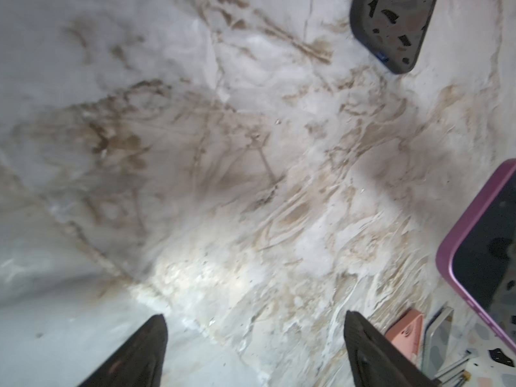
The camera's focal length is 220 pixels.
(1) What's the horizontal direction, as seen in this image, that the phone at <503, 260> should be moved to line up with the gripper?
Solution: left
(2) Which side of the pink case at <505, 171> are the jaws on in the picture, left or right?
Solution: left
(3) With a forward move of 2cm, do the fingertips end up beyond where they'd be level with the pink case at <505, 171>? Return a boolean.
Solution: false
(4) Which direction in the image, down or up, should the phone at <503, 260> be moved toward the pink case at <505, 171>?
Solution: up
